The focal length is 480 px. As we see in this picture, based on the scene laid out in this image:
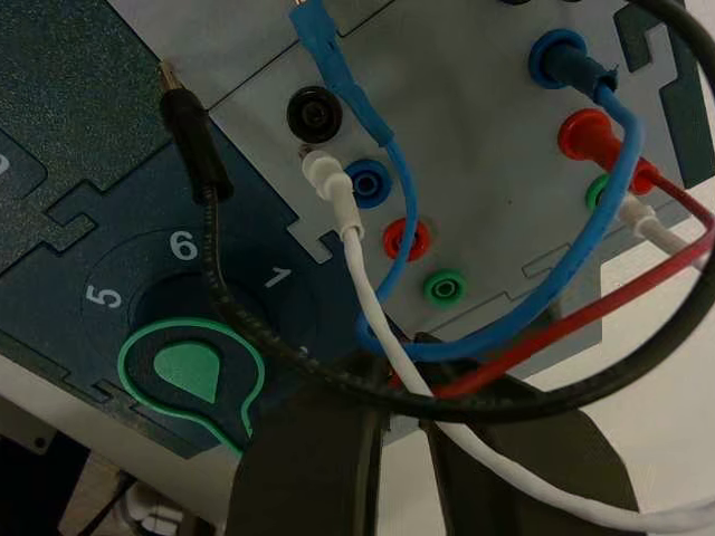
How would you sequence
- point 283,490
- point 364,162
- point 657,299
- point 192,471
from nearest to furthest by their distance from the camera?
point 283,490
point 364,162
point 657,299
point 192,471

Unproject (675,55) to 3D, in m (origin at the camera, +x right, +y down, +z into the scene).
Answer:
(0.080, -0.054, 0.116)

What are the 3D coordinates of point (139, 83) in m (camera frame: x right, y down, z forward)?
(-0.051, -0.043, 0.112)

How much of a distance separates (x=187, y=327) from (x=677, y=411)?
379 millimetres

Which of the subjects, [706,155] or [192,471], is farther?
[192,471]

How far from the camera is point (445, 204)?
0.136 meters

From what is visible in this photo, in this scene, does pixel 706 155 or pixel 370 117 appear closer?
pixel 370 117

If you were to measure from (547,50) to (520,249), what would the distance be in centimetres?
5.8

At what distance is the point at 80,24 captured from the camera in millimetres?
104

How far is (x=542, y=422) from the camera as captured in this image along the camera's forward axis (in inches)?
3.08

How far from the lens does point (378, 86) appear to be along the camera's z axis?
4.55 inches

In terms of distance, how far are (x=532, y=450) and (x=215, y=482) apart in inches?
13.54

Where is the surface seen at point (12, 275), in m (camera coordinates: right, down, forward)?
(-0.100, 0.002, 0.139)

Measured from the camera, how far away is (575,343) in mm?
176

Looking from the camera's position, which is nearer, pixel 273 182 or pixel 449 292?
pixel 273 182

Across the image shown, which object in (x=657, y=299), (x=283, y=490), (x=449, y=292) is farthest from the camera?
(x=657, y=299)

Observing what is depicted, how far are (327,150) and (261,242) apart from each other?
0.034 m

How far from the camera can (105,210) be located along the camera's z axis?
13.0 centimetres

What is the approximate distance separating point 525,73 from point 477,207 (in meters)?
0.038

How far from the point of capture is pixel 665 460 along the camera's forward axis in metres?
0.392

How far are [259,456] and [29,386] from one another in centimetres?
28.4

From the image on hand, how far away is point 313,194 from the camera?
131mm

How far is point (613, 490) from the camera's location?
0.223 ft
